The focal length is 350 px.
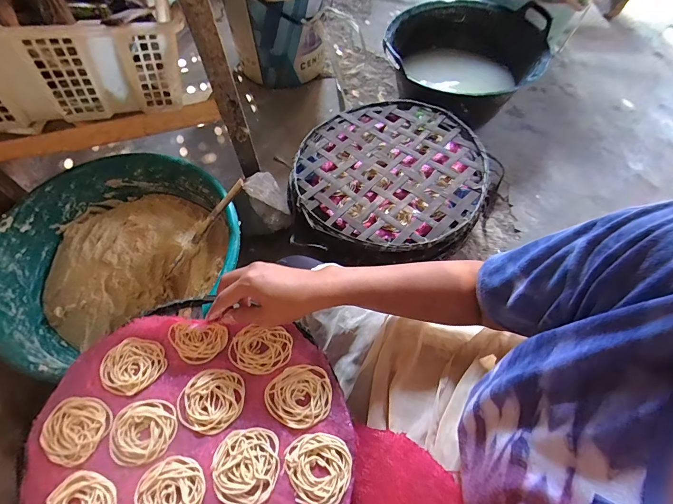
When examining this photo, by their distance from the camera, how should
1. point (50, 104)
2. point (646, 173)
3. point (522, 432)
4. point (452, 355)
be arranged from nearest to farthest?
point (522, 432) < point (452, 355) < point (50, 104) < point (646, 173)

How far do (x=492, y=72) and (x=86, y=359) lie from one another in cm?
129.9

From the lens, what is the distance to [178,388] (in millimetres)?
429

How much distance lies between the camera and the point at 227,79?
2.124 ft

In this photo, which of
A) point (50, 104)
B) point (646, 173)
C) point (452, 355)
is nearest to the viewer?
point (452, 355)

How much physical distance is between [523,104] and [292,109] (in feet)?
2.259

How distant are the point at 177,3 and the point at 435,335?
62.9 centimetres

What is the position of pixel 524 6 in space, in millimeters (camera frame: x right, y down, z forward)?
(507, -663, 948)

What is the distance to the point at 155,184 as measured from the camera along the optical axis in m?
0.788

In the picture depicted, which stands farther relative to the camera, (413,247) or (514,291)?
(413,247)

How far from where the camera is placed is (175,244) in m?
0.703

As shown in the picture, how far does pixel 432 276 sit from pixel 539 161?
2.381 feet

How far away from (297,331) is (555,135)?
97.0 cm

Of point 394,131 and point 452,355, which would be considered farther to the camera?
point 394,131

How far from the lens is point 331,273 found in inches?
16.66

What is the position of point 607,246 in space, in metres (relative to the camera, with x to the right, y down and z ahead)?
(0.203, -0.004, 0.262)

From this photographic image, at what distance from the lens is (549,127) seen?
1013mm

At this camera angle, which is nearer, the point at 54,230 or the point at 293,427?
the point at 293,427

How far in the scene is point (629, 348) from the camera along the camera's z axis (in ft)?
0.729

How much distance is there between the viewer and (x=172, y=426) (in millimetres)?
406

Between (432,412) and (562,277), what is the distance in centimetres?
22.8

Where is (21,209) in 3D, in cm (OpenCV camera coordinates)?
(-60.4, -8.2, 67.4)

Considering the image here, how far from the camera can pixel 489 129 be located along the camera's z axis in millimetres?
1041
